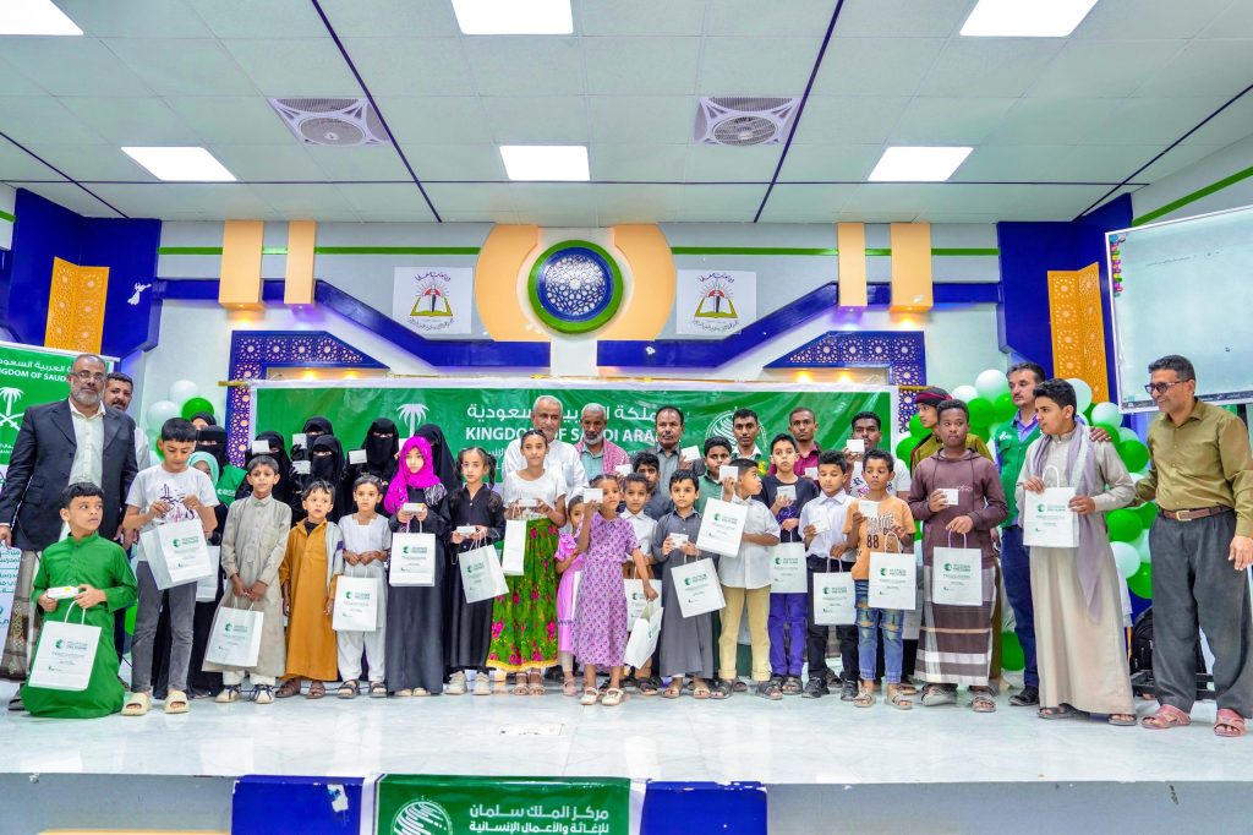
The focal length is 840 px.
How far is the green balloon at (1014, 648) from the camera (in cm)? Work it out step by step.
Edges: (1011, 632), (1013, 671)
Actual size ≈ 23.6 cm
Size in pixels = √((1013 - 1011)² + (671 - 632)²) = 39 px
Distance = focal length × actual size / size in pixels = 840 × 23.6 / 39 = 508.3 cm
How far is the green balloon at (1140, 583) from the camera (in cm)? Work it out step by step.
Edges: (1143, 561), (1144, 599)
Actual size ≈ 24.2 cm
Size in pixels = √((1144 - 1143)² + (599 - 561)²) = 38 px
Distance = focal length × actual size / size in pixels = 840 × 24.2 / 38 = 534.9 cm
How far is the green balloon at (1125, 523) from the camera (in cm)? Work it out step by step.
Edges: (1107, 526), (1145, 526)
Actual size ≈ 23.1 cm
Size in pixels = 1145 - 1107 = 38 px
Distance = focal length × actual size / size in pixels = 840 × 23.1 / 38 = 510.6 cm
